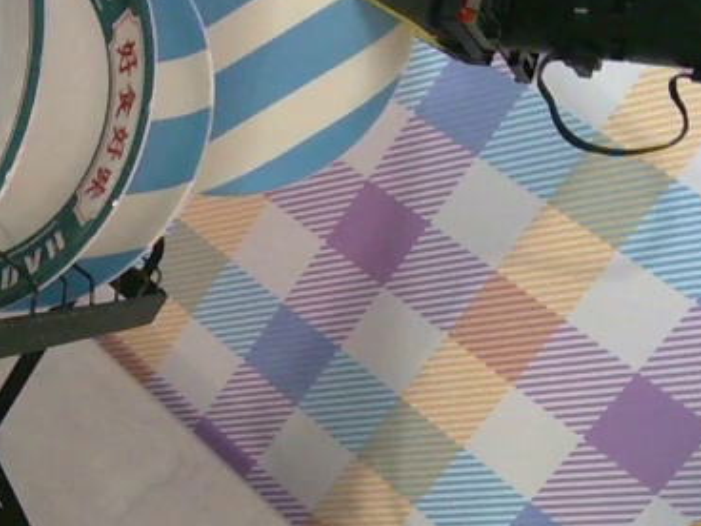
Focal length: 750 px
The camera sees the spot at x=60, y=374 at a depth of 0.753 metres.
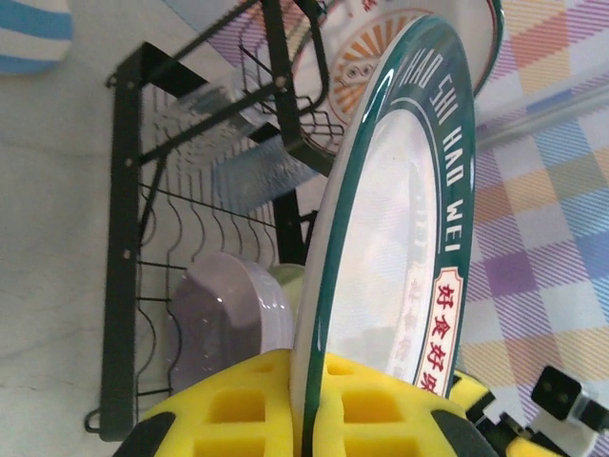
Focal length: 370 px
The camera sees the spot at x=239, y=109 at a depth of 0.298 metres.
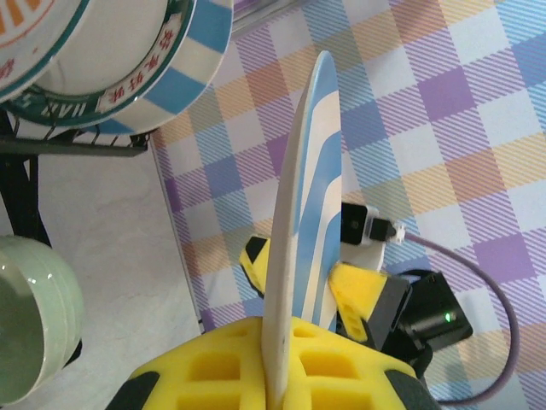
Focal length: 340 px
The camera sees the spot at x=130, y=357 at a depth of 0.553 metres.
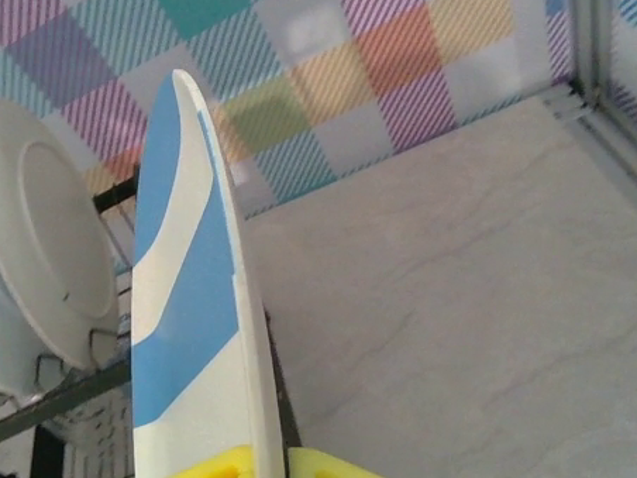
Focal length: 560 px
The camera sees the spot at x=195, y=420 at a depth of 0.152 metres.
